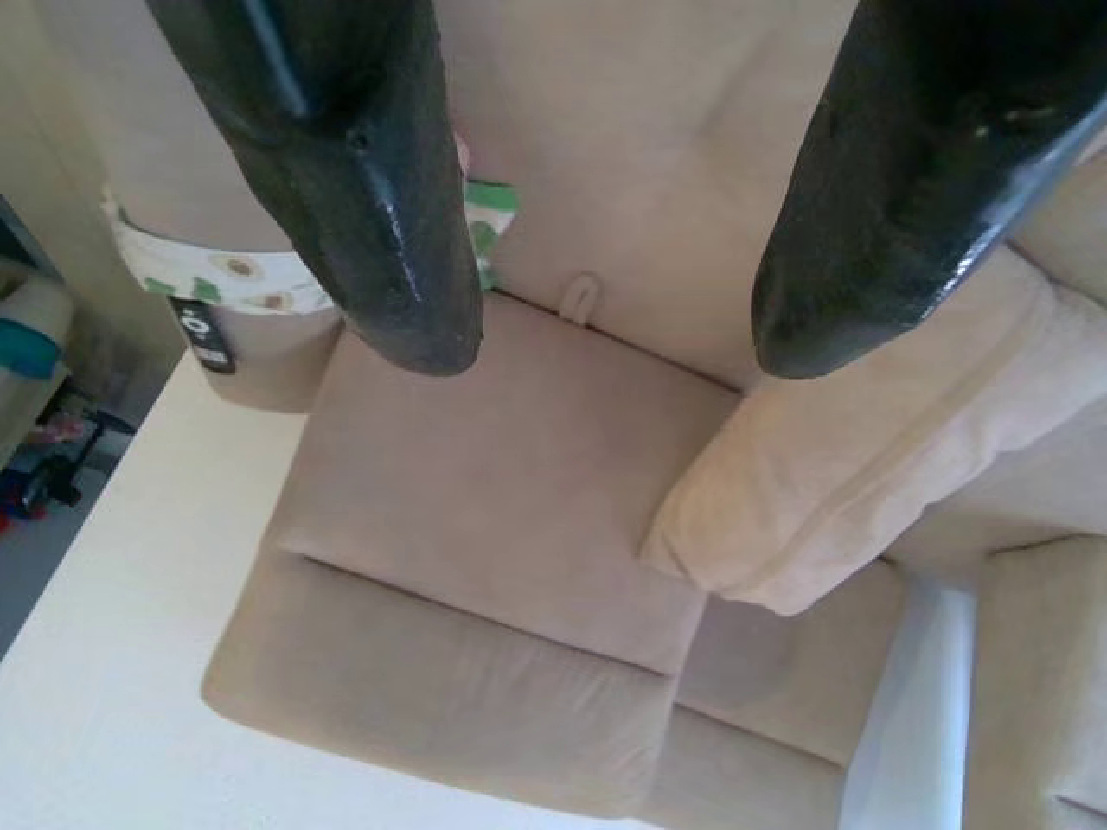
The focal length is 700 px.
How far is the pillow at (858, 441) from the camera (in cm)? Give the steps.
Actual size: about 53.3 cm
Edge pixels: (673, 574), (1070, 291)
Size in the image = sqrt((1070 - 673)^2 + (574 - 291)^2) = 488 px
Depth = focal length * actual size / size in the image = 700 * 53.3 / 488 = 76.5 cm
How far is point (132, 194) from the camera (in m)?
0.629
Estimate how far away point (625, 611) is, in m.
0.938
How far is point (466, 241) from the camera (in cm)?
8.4
